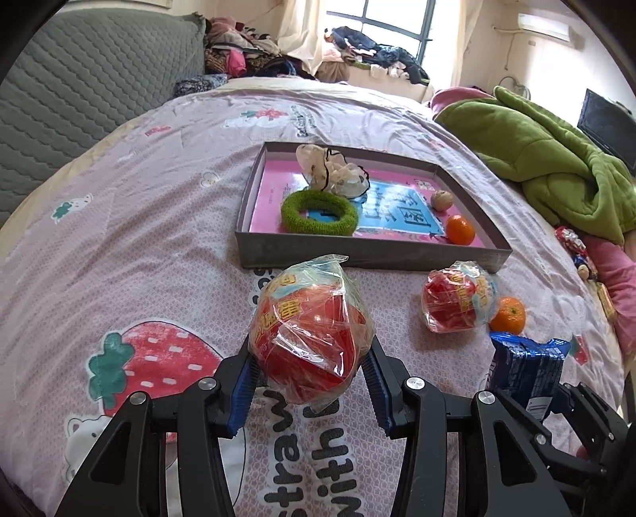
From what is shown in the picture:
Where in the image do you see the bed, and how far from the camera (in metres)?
[119,239], 0.202 metres

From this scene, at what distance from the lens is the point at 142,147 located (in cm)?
35.5

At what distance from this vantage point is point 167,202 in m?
0.245

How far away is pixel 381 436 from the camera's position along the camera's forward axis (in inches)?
4.89

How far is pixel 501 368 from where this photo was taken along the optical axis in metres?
0.104

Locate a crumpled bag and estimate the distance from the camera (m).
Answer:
[334, 175], 0.247 m

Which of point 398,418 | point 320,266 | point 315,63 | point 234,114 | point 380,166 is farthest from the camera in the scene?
point 315,63

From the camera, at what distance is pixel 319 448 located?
119mm

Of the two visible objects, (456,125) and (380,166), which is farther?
(456,125)

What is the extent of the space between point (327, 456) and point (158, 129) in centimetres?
65.9

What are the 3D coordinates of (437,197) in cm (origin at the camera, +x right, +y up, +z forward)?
(16.8, 10.3, 29.4)

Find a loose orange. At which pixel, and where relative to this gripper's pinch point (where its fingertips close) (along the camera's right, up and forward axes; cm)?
[508, 315], offset (17.6, -0.4, 3.8)

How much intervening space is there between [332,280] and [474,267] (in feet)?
0.429

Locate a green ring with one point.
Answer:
[319,212]

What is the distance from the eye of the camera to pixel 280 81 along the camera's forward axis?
3.632 ft

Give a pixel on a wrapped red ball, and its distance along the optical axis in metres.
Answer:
(312,330), 0.081 metres

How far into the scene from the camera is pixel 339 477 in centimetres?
10.7

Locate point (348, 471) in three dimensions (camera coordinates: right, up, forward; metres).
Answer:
(0.020, -0.118, 0.109)

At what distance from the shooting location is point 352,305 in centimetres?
9.1

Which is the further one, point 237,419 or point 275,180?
point 275,180

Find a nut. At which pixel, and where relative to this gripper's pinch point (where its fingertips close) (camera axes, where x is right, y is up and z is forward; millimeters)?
[442, 200], offset (174, 133, 160)

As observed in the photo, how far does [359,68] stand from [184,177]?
281.3cm

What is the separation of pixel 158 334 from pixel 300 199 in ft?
0.606
